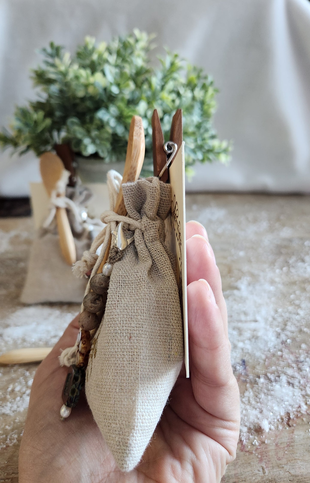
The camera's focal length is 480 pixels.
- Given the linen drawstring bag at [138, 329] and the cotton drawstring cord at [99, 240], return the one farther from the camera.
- the cotton drawstring cord
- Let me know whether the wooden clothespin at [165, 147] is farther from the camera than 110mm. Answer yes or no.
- yes
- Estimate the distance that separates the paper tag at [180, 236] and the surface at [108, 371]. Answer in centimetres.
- 5cm
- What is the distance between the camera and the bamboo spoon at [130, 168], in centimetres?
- 19cm
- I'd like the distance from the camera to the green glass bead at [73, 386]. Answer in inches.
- 7in
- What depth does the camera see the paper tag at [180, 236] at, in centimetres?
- 17cm
